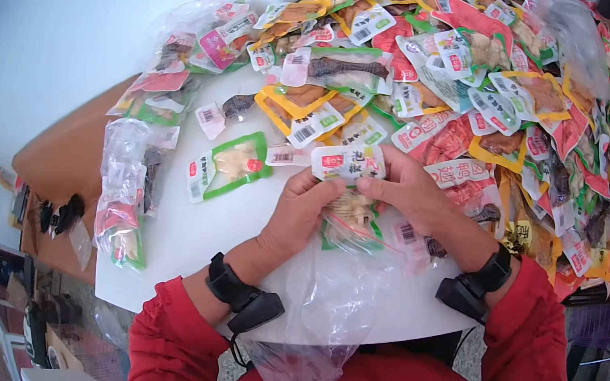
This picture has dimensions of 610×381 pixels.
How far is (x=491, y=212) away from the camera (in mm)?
258

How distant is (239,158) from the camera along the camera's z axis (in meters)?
0.356

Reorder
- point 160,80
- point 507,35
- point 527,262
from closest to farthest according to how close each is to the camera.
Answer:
point 527,262, point 507,35, point 160,80

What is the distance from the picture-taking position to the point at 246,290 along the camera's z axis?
25.7 cm

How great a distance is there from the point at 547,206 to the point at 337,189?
31.7 cm

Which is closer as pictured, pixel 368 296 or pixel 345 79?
pixel 368 296

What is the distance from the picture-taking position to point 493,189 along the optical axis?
0.874 ft

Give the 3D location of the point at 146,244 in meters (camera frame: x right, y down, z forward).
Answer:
(-0.258, 0.086, 0.337)

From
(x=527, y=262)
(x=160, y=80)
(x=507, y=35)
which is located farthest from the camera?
(x=160, y=80)

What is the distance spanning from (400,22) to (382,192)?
0.321 metres

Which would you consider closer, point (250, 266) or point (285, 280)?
point (250, 266)

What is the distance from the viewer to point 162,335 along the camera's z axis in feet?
0.696

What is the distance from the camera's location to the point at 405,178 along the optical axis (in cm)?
24.6

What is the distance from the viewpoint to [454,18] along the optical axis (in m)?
0.231

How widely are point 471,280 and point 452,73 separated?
0.836 feet

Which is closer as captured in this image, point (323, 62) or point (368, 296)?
point (368, 296)

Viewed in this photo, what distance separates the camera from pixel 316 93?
1.116 feet

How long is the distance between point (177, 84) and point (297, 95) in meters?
0.256

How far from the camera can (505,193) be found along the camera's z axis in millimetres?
266

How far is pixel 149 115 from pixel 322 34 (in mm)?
334

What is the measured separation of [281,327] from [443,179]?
273 millimetres

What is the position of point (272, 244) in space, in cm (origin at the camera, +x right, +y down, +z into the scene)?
(-3.4, 5.7, 25.6)

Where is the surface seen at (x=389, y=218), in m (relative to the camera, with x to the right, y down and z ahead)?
(0.108, 0.036, 0.303)
